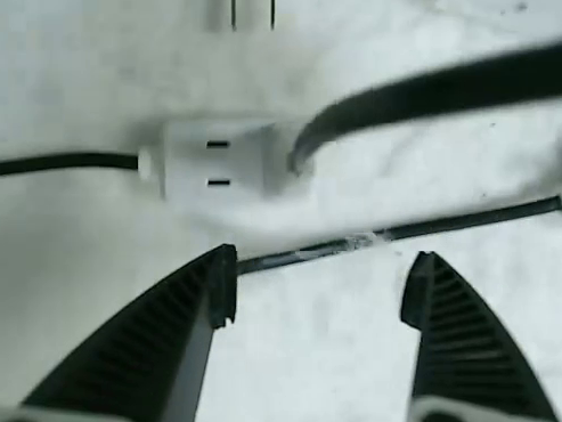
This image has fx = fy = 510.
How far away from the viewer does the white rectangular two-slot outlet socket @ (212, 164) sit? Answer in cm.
Around 16.3 cm.
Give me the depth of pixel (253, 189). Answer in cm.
Around 16.5 cm.
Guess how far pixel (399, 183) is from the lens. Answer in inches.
Around 7.2 in.
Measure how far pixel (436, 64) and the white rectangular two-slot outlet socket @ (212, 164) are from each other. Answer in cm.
Around 8.7 cm.
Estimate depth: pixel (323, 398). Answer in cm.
Around 18.8 cm.
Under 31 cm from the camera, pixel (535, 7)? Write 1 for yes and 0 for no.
1
